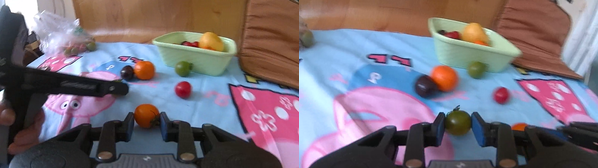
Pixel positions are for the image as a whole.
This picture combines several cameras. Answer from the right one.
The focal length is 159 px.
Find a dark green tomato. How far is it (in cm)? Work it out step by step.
Location: (458, 123)
Opposite edges: (446, 130), (469, 114)
Span in the image = √((469 − 446)² + (130 − 114)²) = 28 px
Actual span ≈ 2.7 cm
Distance from the camera = focal length × actual span / span in the image = 159 × 2.7 / 28 = 15.3 cm
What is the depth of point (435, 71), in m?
0.204
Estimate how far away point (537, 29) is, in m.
0.483
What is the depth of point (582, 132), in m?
0.130
